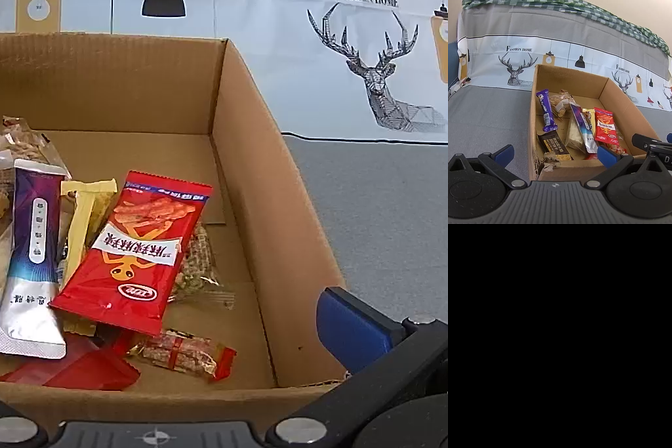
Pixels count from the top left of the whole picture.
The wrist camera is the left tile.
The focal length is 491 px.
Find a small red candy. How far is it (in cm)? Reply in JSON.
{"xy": [182, 354], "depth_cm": 26.9}
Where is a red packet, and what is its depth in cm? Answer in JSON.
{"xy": [144, 249], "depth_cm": 30.5}
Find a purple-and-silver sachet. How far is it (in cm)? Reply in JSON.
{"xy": [33, 258], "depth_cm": 29.0}
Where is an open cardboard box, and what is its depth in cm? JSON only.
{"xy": [248, 140], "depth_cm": 36.0}
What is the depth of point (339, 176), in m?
0.492
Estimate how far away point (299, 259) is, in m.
0.246
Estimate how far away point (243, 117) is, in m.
0.375
